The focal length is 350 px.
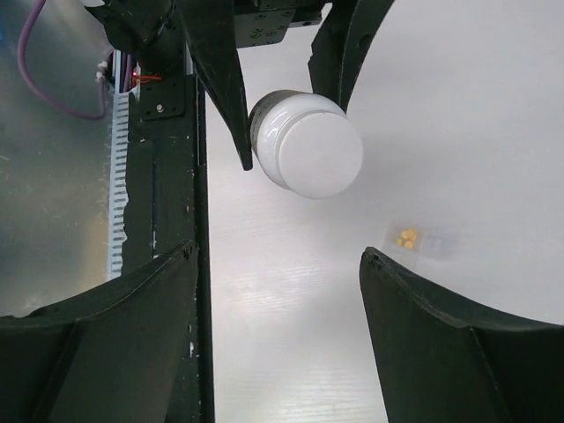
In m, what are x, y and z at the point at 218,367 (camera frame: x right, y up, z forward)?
(-0.078, -0.189, 0.417)

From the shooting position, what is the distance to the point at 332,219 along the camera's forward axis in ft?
1.433

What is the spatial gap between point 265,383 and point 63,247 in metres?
0.336

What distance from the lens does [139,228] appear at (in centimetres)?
46.9

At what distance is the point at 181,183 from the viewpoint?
0.477 metres

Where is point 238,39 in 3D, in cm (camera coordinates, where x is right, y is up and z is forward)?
(-2.7, 10.4, 20.8)

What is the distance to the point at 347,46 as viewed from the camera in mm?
175

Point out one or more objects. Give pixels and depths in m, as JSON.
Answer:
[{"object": "white cap", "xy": [317, 154], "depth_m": 0.148}]

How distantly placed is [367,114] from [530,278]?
27.7 centimetres

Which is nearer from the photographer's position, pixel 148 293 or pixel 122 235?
pixel 148 293

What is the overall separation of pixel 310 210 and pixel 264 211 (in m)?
0.060

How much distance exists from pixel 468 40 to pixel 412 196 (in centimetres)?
23.4

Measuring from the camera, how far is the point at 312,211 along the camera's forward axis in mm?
443

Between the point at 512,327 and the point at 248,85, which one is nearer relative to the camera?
the point at 512,327

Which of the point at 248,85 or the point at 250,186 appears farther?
the point at 248,85

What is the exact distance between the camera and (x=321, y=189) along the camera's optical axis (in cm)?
15.4

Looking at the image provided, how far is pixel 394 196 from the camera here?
0.432m

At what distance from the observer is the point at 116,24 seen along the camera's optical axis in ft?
1.325
